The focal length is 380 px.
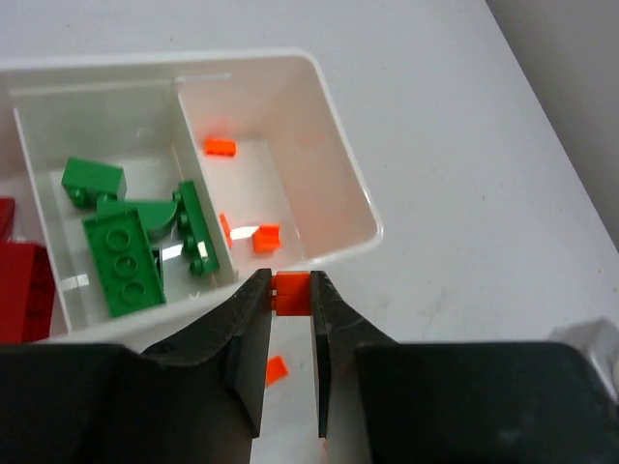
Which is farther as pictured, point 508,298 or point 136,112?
point 508,298

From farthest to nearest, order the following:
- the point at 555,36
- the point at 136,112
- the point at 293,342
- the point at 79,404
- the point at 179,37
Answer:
1. the point at 555,36
2. the point at 179,37
3. the point at 293,342
4. the point at 136,112
5. the point at 79,404

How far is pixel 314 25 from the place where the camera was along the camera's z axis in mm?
385

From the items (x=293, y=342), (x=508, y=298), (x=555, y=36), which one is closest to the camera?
(x=293, y=342)

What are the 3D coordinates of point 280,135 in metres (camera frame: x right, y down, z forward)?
(-0.025, -0.081, 0.302)

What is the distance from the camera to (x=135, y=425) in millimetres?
37

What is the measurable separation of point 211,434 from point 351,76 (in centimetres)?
38.2

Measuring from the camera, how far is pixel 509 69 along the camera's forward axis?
1.616ft

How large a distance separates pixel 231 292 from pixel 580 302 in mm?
416

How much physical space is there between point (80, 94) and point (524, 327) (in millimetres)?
420

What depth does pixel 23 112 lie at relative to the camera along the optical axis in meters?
0.20

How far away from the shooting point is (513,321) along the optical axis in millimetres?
376

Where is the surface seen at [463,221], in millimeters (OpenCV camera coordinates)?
(156, -16, 388)

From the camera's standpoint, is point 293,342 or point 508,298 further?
point 508,298

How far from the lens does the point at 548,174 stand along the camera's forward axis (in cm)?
46.2

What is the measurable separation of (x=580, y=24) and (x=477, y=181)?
25.8 cm

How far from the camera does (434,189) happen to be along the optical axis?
0.39m

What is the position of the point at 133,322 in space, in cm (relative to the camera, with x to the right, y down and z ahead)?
(-8.0, 3.8, 16.9)

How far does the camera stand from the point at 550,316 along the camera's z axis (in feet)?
1.30

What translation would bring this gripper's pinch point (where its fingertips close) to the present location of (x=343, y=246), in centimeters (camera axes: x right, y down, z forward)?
(2.8, -1.0, 11.4)

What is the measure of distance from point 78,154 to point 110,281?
98 mm

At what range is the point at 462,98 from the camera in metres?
0.44

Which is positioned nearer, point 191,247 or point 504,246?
point 191,247

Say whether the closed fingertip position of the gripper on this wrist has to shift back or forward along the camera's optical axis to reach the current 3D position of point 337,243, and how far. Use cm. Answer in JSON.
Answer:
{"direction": "forward", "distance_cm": 12.0}

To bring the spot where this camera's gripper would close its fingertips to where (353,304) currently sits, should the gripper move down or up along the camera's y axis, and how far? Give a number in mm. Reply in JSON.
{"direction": "down", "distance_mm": 39}

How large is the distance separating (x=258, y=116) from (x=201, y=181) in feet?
0.30

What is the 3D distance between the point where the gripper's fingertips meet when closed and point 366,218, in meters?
0.10
